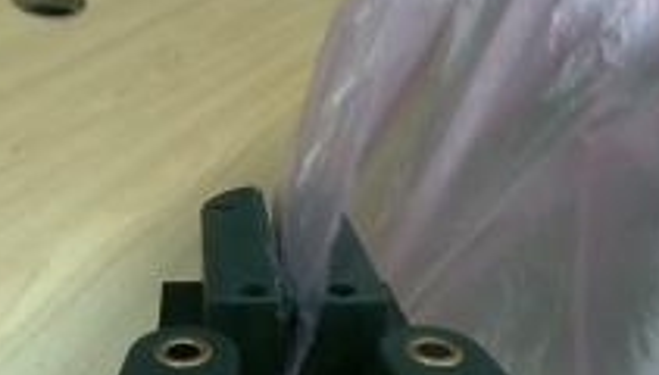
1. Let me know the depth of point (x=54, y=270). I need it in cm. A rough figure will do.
27cm
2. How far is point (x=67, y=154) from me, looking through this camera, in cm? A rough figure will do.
33cm
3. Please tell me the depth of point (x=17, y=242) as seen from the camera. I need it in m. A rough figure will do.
0.28m
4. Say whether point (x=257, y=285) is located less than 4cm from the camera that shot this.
no
